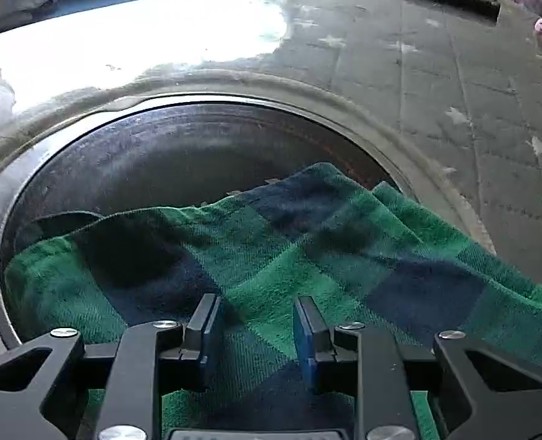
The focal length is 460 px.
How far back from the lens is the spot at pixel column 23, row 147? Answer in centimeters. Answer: 27.4 centimeters
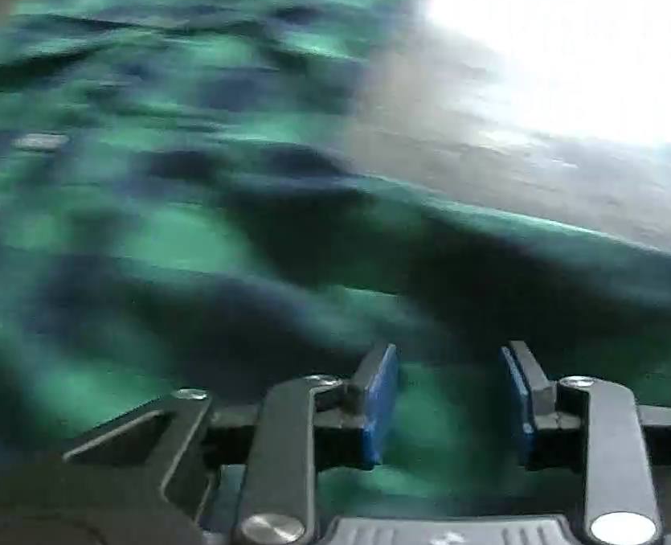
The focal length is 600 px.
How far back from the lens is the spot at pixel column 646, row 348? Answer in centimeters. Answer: 17.7 centimeters
